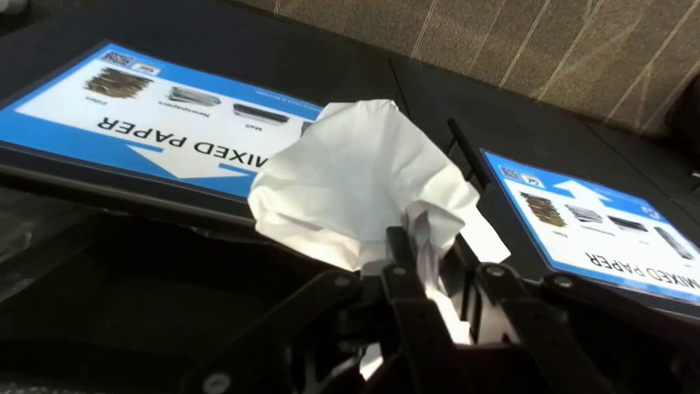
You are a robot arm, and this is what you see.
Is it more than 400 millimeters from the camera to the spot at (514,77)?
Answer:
yes
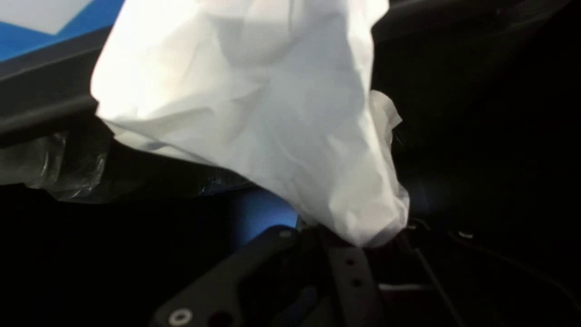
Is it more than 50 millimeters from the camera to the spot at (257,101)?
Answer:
yes
